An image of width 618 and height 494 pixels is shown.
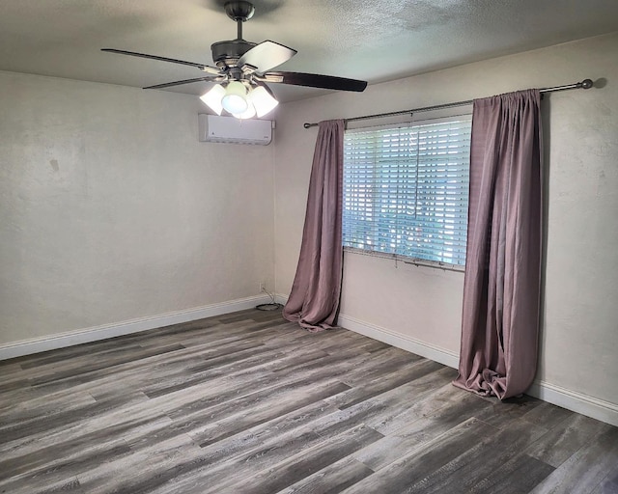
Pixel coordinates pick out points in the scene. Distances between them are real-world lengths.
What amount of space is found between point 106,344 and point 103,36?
2692 mm

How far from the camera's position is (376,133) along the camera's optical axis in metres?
4.17

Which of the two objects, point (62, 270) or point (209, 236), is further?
point (209, 236)

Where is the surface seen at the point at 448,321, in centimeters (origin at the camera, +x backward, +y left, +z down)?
(-373, -114, 61)

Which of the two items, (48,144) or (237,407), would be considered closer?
(237,407)

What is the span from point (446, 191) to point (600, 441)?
194cm

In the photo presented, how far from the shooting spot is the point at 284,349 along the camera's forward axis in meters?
4.09

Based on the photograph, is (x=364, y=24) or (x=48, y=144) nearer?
(x=364, y=24)

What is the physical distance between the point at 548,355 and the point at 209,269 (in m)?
3.36

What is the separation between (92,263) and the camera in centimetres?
423

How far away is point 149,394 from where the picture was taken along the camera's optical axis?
3248 millimetres

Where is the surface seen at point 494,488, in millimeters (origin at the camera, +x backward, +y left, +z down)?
(-2273, -922, 1200)

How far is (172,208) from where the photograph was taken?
467 centimetres

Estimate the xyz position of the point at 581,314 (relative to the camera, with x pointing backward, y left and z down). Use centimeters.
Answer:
(-296, -176, 43)

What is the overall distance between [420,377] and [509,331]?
78cm

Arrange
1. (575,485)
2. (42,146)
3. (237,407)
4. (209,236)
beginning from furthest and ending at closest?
(209,236) > (42,146) > (237,407) > (575,485)

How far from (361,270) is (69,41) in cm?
299

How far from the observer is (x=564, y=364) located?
307cm

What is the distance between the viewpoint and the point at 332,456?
2.53 metres

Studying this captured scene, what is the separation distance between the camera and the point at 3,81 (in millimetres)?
3639

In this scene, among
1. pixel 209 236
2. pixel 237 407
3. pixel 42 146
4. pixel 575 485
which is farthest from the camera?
pixel 209 236

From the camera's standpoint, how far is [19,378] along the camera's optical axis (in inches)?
137

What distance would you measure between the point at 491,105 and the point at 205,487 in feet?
9.78
